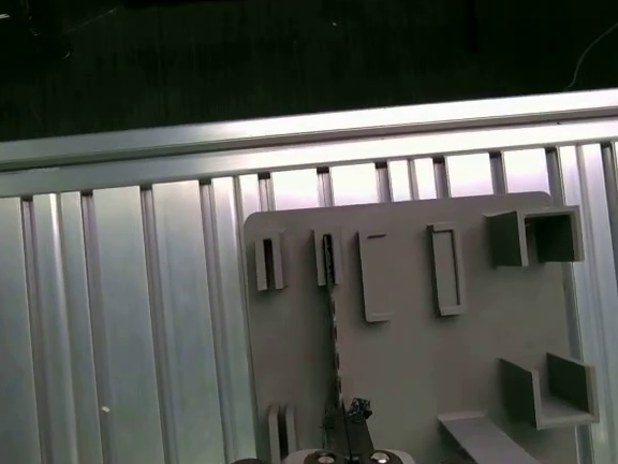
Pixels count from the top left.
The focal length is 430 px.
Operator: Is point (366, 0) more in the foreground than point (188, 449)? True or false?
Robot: false
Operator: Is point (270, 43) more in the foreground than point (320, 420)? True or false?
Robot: false
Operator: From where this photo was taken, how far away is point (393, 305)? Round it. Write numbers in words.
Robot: eleven inches
